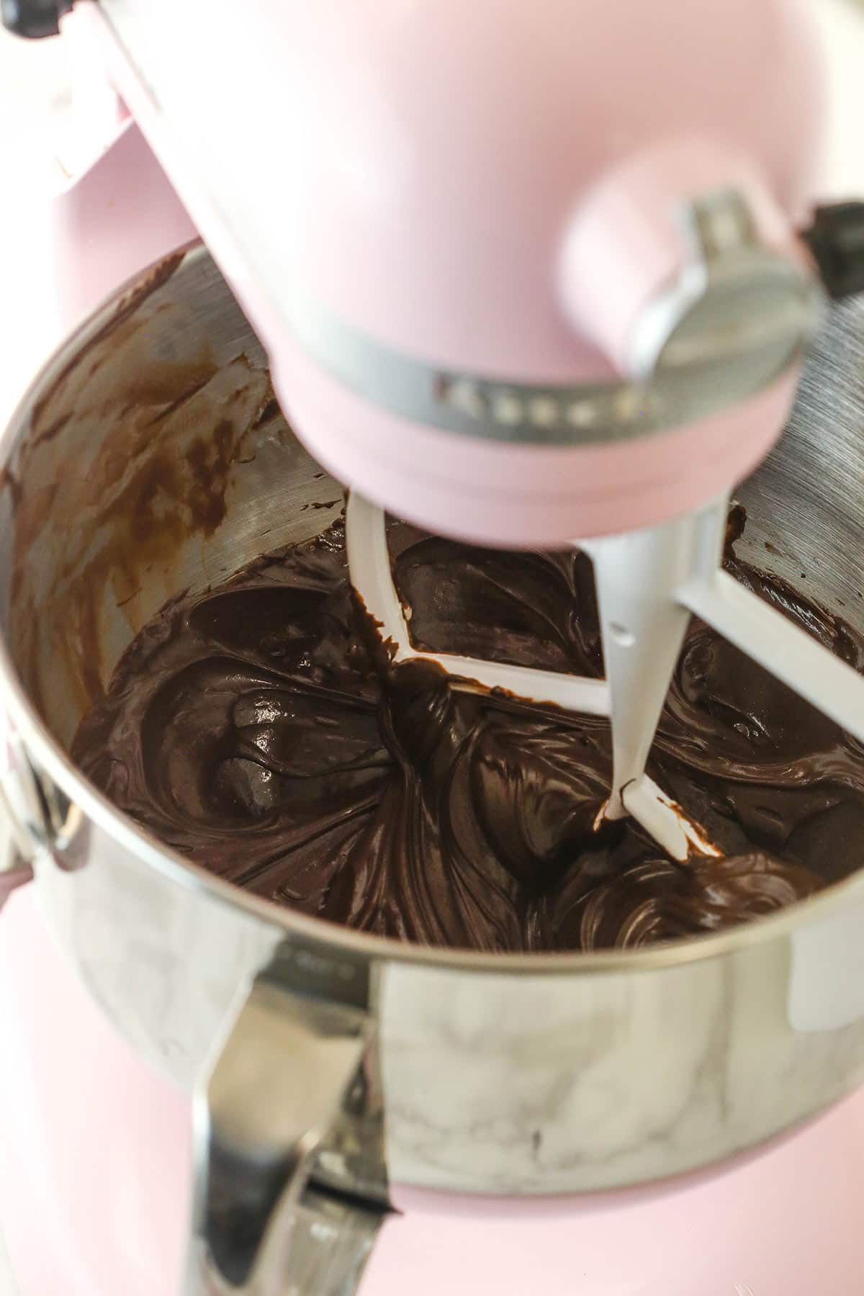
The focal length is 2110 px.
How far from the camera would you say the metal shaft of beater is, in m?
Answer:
about 0.534 metres
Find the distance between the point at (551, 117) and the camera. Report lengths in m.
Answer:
about 0.384 metres
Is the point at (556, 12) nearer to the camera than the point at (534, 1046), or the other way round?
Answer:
the point at (556, 12)
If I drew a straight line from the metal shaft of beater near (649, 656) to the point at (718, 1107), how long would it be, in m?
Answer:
about 0.113 metres
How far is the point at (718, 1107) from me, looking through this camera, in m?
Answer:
about 0.500 metres
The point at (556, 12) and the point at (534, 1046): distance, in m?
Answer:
about 0.221 metres
